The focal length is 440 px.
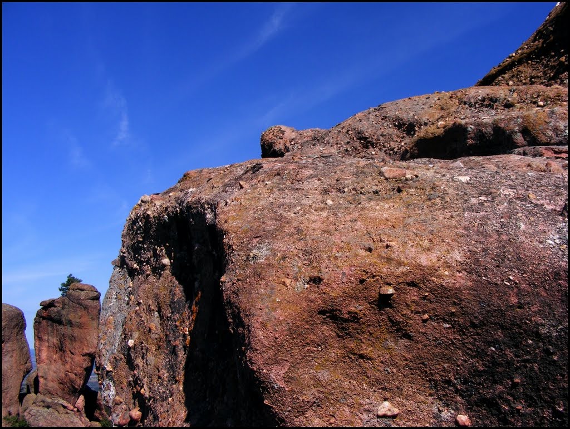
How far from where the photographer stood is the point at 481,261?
5.27 metres

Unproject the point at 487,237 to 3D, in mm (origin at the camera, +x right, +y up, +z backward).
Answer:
(2510, -287, -5488)

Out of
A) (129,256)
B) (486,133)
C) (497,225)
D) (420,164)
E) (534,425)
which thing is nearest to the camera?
(534,425)

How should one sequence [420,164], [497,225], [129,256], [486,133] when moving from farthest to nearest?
[129,256], [486,133], [420,164], [497,225]

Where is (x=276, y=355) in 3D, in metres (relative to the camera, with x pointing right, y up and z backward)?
(-0.09, -1.56, -4.91)

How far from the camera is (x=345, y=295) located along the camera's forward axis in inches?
205

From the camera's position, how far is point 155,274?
966cm

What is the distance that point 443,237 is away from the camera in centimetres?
557

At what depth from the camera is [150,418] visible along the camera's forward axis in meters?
7.30

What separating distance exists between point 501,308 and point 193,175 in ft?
24.9

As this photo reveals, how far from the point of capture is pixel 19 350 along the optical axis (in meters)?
11.5

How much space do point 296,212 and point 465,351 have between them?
285 centimetres

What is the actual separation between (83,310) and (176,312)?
5.32m

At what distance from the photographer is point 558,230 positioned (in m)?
5.45

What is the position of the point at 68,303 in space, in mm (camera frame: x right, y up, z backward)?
(-6092, -2495, -12430)

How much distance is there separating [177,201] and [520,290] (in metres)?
6.60

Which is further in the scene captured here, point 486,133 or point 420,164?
point 486,133

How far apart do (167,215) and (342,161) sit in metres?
3.96

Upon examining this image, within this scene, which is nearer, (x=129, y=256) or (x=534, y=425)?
(x=534, y=425)

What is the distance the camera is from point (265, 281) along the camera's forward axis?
17.8 ft

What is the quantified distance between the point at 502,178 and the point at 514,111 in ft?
12.0

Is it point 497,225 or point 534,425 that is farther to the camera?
point 497,225

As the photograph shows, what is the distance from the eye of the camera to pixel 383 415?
4.83 m
